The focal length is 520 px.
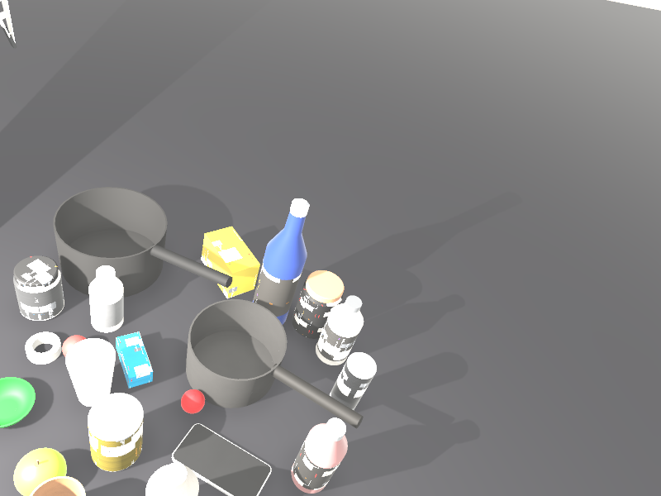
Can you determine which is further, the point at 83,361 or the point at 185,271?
the point at 185,271

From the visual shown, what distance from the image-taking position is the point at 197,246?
3.814 ft

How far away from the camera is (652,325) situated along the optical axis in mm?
1390

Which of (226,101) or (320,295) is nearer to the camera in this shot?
(320,295)

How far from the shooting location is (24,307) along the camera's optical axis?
90.9 centimetres

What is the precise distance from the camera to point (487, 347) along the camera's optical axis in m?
1.178

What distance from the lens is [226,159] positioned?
1413mm

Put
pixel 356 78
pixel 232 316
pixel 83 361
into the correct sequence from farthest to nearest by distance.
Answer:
pixel 356 78 > pixel 232 316 > pixel 83 361

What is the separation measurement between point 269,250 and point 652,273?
1245 millimetres

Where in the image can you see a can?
(116, 431)

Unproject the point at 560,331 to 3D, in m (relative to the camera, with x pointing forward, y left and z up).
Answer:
(1.278, -0.561, -0.205)

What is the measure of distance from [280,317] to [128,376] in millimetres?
301

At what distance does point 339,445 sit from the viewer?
0.770 m

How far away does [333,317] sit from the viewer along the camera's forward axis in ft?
3.175

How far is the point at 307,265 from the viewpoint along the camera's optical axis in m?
1.211

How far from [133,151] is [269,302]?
2.031 ft

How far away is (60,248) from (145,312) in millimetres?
191

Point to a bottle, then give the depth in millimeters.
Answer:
[283, 264], 930 millimeters

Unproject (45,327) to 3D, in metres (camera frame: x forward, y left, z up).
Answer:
(0.931, 0.506, -0.142)
